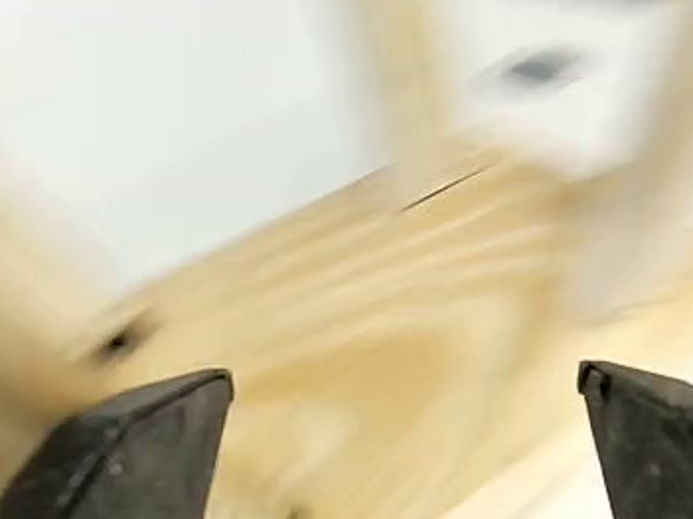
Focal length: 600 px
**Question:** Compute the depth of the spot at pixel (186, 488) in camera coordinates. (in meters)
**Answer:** Depth: 0.086 meters.

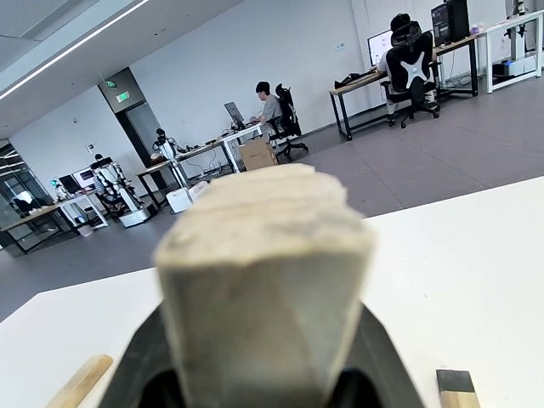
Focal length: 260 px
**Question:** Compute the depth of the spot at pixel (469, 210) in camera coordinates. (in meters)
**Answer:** Depth: 0.360 meters.

